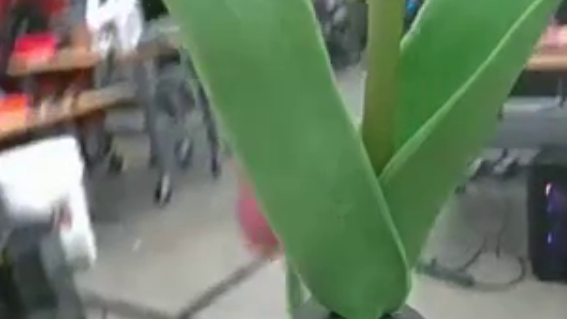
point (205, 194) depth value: 155 in
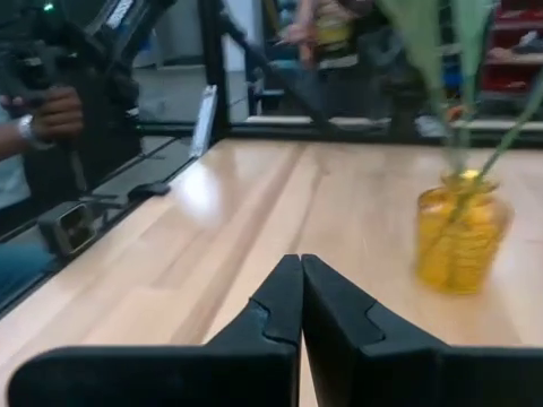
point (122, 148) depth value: 119 in
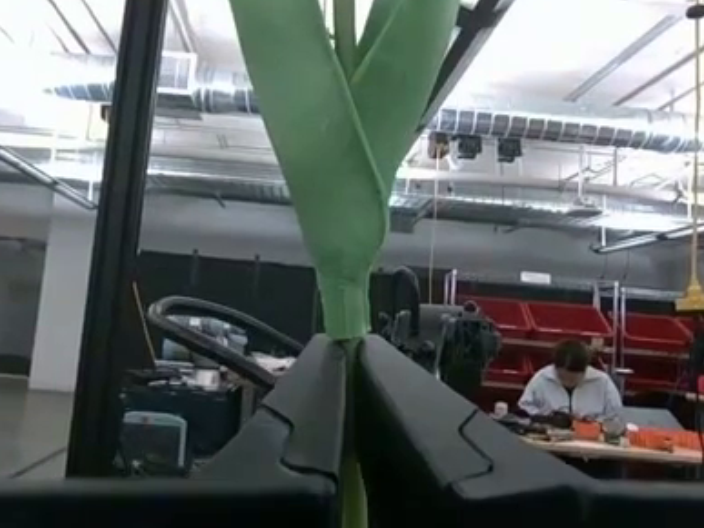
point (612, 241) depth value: 195 in
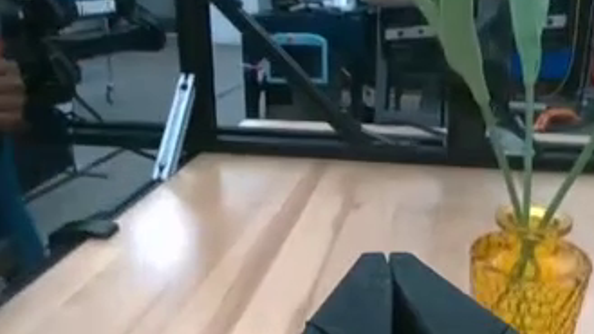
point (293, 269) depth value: 20 in
